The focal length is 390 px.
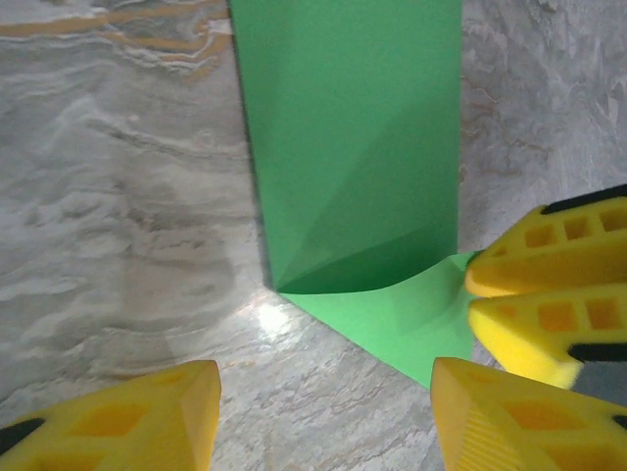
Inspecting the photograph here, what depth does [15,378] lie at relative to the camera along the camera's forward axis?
0.08m

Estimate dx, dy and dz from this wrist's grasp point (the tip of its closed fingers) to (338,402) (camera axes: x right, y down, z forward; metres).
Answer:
(0.006, 0.026, 0.048)

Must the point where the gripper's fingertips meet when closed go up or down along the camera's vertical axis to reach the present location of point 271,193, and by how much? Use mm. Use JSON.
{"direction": "up", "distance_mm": 47}

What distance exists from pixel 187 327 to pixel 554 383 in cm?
10.6

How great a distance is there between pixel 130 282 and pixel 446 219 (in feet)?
0.42

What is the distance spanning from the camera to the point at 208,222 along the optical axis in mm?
98

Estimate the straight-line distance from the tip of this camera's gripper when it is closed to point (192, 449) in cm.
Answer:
3.2

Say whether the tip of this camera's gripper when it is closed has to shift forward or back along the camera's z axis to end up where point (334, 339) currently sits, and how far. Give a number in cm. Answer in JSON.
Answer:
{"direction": "forward", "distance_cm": 4.2}

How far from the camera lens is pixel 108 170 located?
8.1 centimetres

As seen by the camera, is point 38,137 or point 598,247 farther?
point 598,247

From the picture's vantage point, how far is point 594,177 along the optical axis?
0.30m

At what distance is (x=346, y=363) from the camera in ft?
0.46

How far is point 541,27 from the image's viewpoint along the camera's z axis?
0.667ft

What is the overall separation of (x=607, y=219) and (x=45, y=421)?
16.4cm

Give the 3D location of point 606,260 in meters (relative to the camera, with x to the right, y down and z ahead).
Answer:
(0.095, 0.008, 0.125)

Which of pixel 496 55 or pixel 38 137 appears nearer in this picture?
pixel 38 137

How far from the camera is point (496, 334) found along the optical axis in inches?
5.08

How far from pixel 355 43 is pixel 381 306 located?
3.50 inches

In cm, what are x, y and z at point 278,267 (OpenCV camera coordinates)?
(-1.2, 0.9, 11.4)

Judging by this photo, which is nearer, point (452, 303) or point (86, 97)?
point (86, 97)

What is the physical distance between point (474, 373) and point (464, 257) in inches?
3.26

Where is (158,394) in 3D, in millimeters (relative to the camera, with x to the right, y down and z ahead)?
(-30, 30, 72)

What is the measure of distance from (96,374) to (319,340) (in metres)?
0.07

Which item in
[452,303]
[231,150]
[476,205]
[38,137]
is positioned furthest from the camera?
[476,205]

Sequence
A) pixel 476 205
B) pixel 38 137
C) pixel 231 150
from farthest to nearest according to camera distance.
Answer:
1. pixel 476 205
2. pixel 231 150
3. pixel 38 137

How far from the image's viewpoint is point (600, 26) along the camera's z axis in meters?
0.26

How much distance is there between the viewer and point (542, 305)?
0.12 metres
